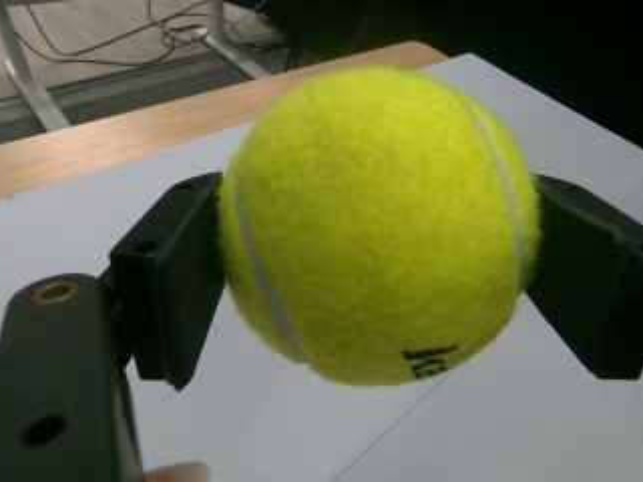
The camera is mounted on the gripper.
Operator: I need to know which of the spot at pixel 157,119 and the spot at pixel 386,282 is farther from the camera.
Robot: The spot at pixel 157,119.
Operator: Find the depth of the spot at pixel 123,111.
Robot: 160.3 centimeters.
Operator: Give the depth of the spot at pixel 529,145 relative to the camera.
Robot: 48.2 centimeters.
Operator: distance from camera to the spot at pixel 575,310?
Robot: 8.7 centimeters.
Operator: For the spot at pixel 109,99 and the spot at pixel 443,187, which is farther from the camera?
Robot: The spot at pixel 109,99.
